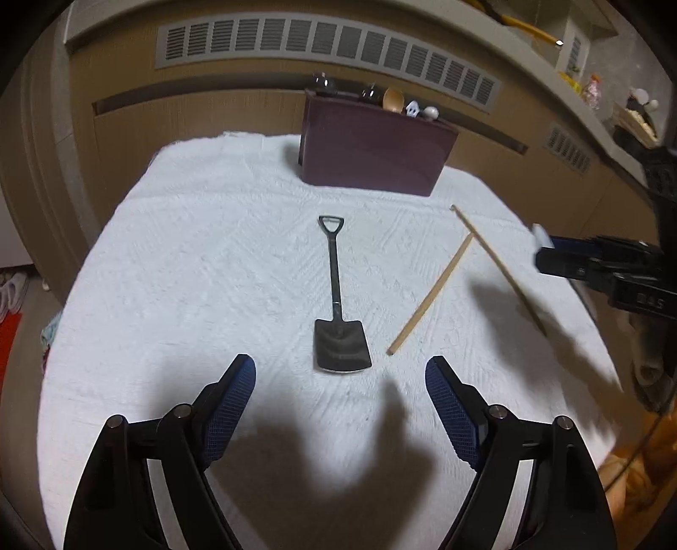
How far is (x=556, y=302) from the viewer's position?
242 mm

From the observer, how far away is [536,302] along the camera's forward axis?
23.1 cm

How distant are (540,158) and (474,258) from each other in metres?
0.472

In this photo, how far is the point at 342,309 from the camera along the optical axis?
0.177 m

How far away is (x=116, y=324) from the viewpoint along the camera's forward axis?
12.7 cm

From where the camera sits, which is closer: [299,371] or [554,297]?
[299,371]

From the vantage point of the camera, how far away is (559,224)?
24.21 inches

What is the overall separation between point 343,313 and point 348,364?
40 millimetres

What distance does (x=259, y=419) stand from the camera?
0.118 metres

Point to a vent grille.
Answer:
(322, 42)

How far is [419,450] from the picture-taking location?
0.397 feet

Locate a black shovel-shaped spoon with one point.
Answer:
(337,296)

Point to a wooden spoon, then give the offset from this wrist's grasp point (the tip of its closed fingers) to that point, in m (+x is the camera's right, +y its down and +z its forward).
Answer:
[394, 100], offset (0.070, -0.273, 0.137)

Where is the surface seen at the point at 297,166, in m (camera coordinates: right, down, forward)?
(-0.055, -0.154, 0.308)

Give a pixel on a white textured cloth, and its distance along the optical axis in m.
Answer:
[191,254], 0.181 m

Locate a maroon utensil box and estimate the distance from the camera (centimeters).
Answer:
(372, 152), 26.1 centimeters

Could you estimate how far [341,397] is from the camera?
0.447 ft

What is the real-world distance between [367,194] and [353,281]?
14.3 centimetres

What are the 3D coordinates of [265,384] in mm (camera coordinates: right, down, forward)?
(-41, 54, 132)

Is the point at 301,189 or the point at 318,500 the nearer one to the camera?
the point at 318,500

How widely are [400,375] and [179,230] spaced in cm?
21.3

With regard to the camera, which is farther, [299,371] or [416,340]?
[416,340]
